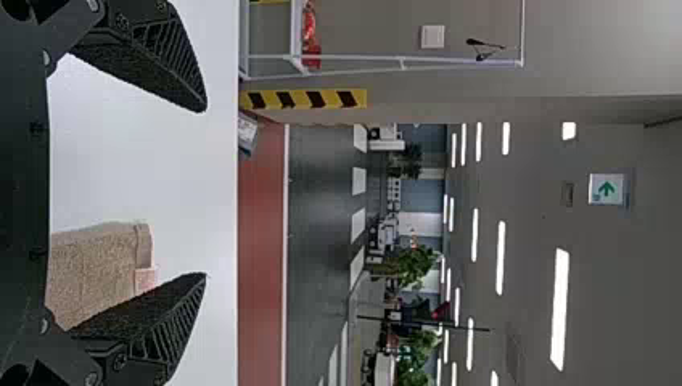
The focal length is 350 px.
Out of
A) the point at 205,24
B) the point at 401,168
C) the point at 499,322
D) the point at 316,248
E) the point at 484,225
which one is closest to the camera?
the point at 205,24

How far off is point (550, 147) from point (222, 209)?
4510 millimetres

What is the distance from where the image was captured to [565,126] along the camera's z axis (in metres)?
3.616

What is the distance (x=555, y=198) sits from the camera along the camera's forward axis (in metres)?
3.909

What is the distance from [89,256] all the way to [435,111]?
217.3 centimetres

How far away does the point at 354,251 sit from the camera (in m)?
7.054

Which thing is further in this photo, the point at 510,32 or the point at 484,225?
the point at 484,225

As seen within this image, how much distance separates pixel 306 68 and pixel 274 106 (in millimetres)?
361

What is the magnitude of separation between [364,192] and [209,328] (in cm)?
775.6

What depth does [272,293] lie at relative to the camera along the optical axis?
115.97 inches

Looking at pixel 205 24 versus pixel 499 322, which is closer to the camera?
pixel 205 24

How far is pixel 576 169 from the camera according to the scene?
344.9 cm

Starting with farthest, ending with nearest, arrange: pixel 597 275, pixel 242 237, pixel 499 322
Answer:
pixel 499 322 > pixel 597 275 > pixel 242 237

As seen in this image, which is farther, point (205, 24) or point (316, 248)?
point (316, 248)

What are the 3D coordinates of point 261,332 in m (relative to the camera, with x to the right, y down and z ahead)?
(-0.628, 1.107, 2.733)

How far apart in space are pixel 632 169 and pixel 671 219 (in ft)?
1.704

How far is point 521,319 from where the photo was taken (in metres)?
4.886

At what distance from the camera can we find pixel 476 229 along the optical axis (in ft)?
27.065

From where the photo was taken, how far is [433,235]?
41.346 feet

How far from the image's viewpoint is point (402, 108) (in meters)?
2.147

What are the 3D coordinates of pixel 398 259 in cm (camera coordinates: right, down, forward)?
(150.3, 180.2, 920.7)

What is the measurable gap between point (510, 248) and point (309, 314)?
137.50 inches

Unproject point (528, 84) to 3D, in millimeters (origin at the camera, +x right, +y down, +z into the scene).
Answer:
(985, -564, 1820)
